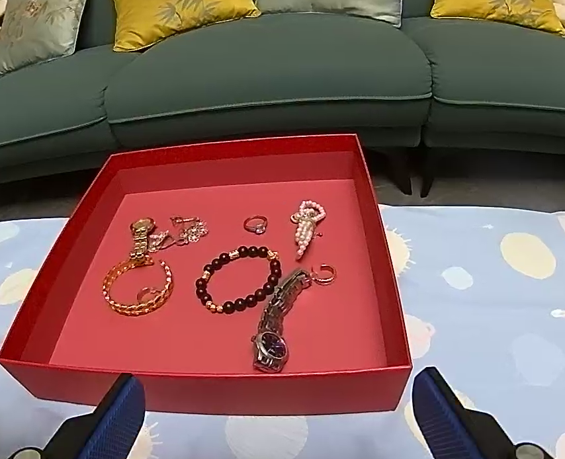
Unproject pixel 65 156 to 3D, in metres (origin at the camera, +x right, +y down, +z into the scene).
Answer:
(-0.535, -0.190, 0.898)

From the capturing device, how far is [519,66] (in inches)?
29.01

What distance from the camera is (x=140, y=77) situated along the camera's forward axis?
0.825 meters

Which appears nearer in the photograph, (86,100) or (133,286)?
(133,286)

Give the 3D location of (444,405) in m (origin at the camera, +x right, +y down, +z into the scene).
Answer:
(0.041, 0.044, 0.090)

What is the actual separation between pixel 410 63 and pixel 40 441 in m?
0.850

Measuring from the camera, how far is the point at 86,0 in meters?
1.071

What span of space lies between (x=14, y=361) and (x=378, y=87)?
0.760m

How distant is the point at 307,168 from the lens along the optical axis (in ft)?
1.255

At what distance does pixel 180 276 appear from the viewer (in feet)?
1.011

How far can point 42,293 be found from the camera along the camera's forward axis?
0.251m

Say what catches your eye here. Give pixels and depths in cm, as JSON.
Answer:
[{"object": "gold watch", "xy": [141, 237], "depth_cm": 33.2}]

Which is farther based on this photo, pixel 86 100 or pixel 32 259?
pixel 86 100

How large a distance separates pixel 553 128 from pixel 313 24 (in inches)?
24.36

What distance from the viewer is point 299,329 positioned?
26.0 centimetres

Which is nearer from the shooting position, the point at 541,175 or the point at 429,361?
the point at 429,361

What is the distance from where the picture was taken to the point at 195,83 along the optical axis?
791mm

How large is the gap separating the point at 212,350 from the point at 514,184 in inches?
41.54
